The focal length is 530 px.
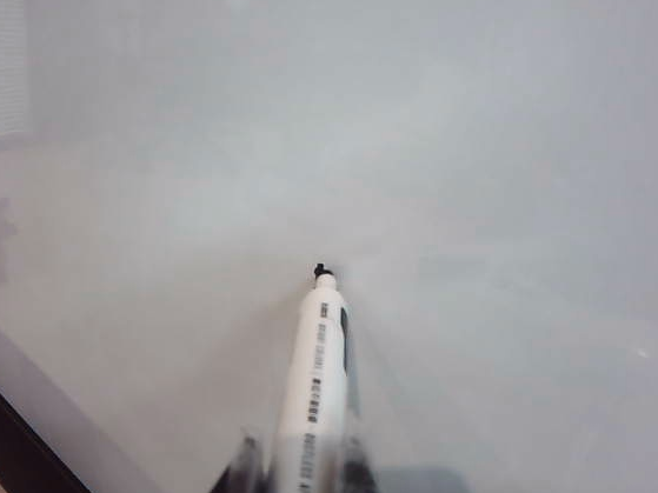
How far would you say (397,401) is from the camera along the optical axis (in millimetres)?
184

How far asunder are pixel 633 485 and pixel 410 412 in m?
0.07

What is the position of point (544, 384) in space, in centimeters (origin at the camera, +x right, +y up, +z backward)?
(6.2, -3.9, -15.2)

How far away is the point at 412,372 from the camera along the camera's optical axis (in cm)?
17.8

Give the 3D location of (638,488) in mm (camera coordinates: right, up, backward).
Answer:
(84, -66, -143)

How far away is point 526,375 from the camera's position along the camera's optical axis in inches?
6.08

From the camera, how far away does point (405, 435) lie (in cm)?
18.6

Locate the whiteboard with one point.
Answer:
(497,198)

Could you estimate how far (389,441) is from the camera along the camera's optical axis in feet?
0.63

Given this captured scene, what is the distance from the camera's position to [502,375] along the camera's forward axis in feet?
0.52

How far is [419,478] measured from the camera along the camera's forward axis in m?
0.19

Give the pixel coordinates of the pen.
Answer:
[318,374]

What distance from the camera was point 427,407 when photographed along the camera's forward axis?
177mm
